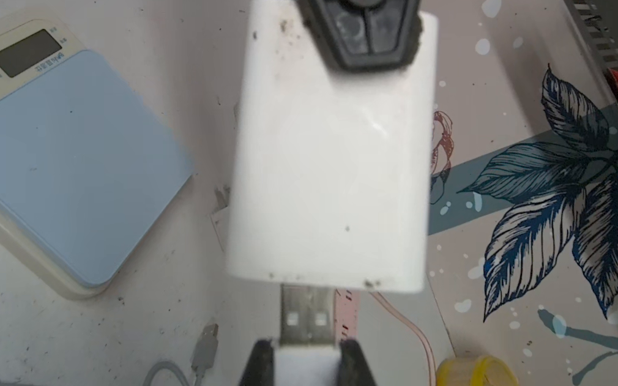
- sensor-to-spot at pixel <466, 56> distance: 65.7 cm
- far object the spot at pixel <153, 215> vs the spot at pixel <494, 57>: the spot at pixel <494, 57>
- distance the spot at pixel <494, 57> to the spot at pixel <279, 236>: 65.7 cm
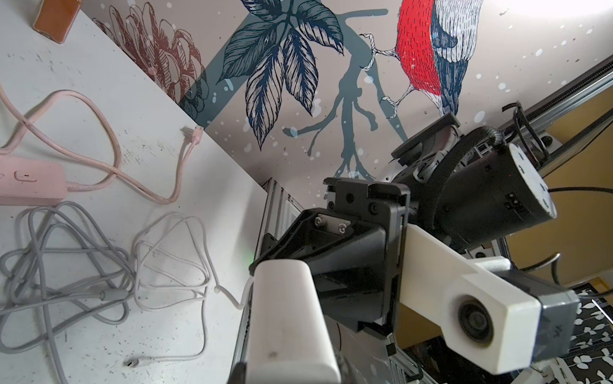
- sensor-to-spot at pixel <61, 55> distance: 45.8 cm
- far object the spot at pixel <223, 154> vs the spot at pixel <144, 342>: the spot at pixel <223, 154>
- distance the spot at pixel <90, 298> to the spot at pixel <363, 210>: 31.9 cm
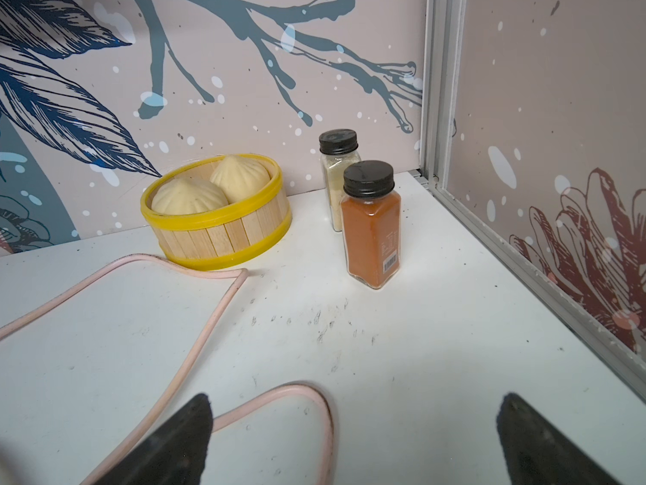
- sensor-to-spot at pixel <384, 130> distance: 49.5 cm
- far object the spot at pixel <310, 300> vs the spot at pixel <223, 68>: the spot at pixel <223, 68>
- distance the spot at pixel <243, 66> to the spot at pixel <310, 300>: 33.0 cm
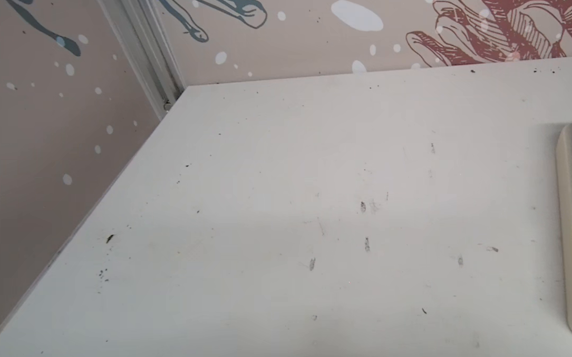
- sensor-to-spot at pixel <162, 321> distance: 23.9 cm
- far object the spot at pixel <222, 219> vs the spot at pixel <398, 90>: the spot at pixel <398, 90>
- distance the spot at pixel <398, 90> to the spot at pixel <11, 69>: 35.9 cm
